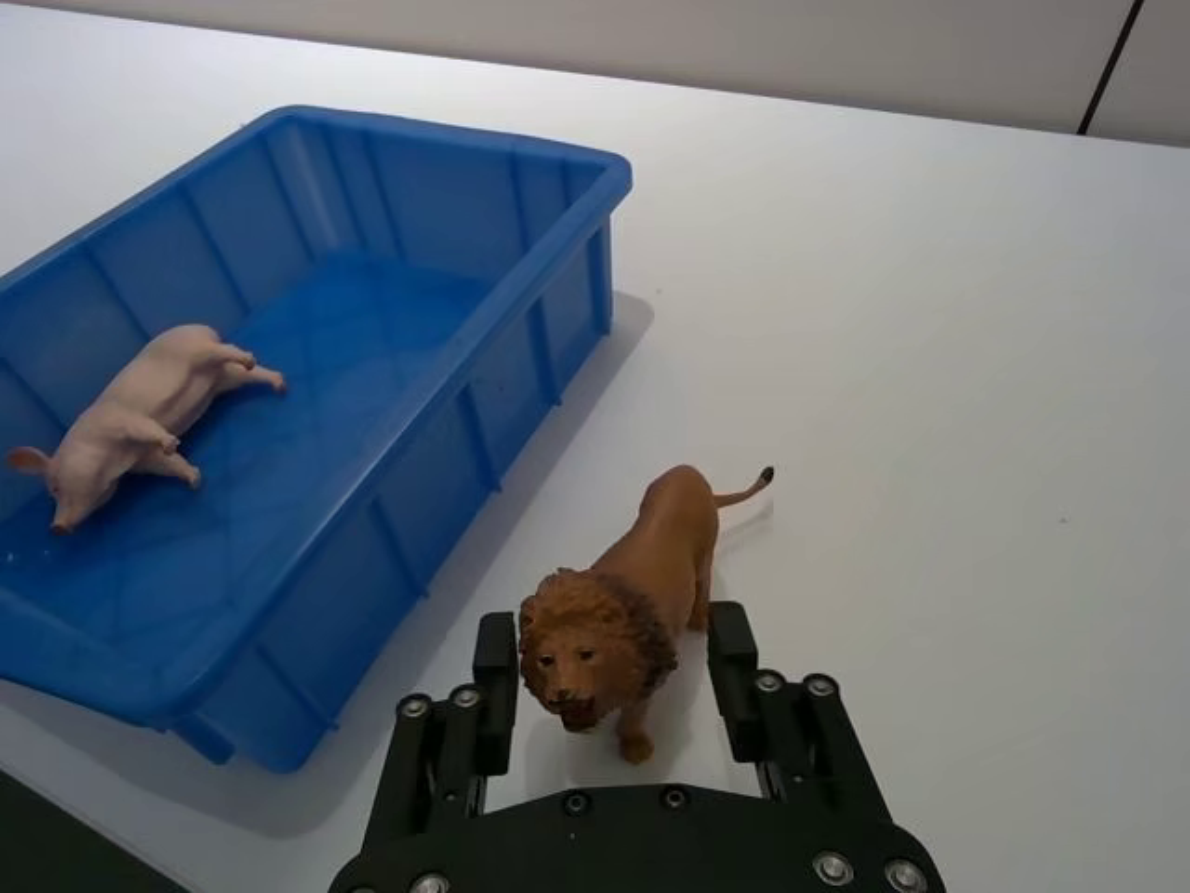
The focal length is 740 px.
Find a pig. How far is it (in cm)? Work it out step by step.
Pixel: (129, 417)
Edge pixels: (111, 381), (194, 486)
Apparent span = √((194 - 111)² + (486 - 381)²) = 134 px
Real span ≈ 4.8 cm
Depth = focal length × real span / apparent span = 740 × 4.8 / 134 = 26.5 cm
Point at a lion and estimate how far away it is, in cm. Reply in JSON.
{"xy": [629, 590], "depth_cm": 16.5}
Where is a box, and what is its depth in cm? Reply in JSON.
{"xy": [434, 140], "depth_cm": 30.2}
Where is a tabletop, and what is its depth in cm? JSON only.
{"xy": [928, 371], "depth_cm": 29.2}
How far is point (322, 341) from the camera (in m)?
0.322
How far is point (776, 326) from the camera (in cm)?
31.6
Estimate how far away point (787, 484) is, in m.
0.260
